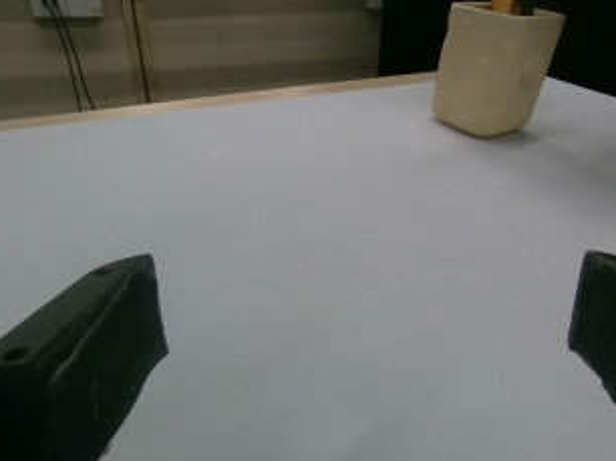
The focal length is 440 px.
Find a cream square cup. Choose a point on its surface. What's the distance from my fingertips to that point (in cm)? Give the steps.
Where the fingertips would meet: at (359, 271), depth ≈ 11.4 cm
Cream square cup: at (498, 45), depth ≈ 37.2 cm
Ahead = object depth − fingertip depth = 37.2 − 11.4 = 25.8 cm
Right of the fingertips ≈ 14.1 cm
Down from the fingertips ≈ -17.6 cm
Straight-line distance = √(ahead² + right² + down²) = √(25.8² + 14.1² + (-17.6)²) = 34.3 cm
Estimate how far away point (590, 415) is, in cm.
18.0
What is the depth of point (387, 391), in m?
0.183
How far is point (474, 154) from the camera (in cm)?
39.3
